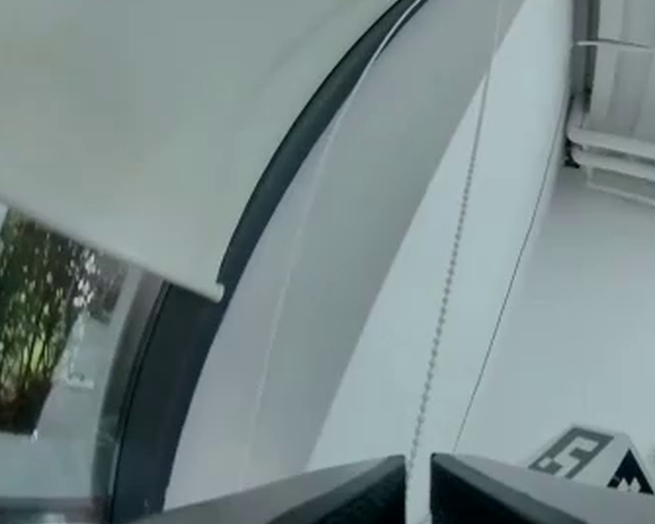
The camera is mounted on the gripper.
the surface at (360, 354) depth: 289 millimetres
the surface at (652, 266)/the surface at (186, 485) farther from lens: The surface at (652, 266)
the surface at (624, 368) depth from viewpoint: 980 millimetres
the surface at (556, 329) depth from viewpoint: 1289 millimetres
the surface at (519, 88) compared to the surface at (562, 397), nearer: The surface at (519, 88)
